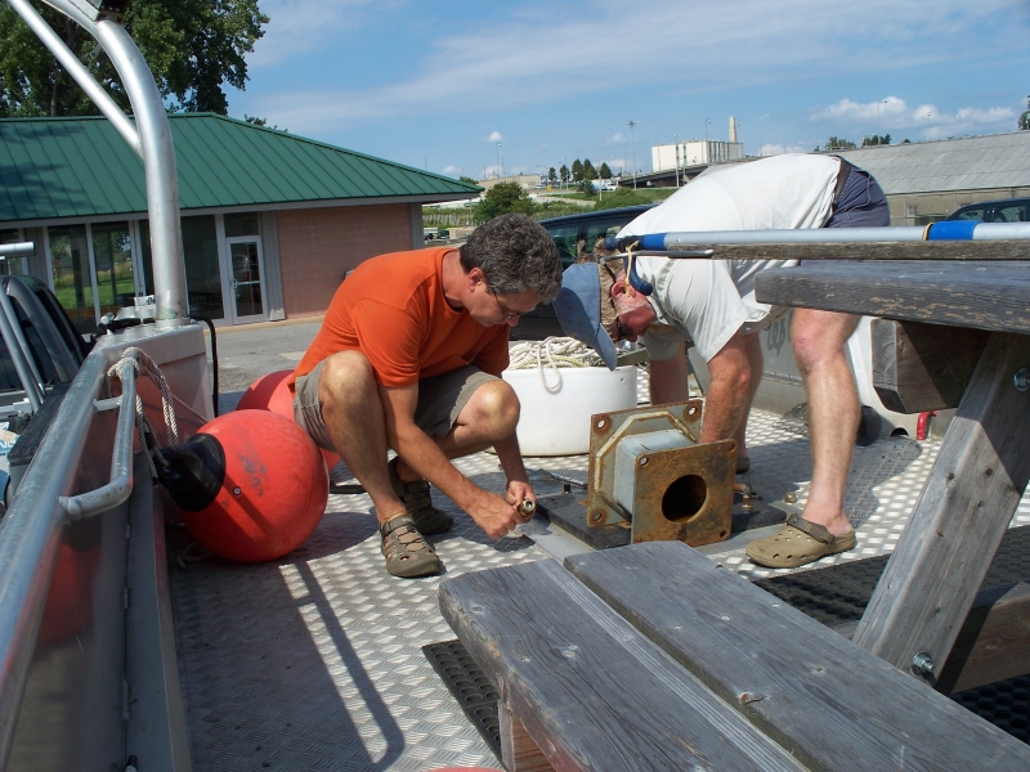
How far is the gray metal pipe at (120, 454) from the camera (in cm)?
130.3
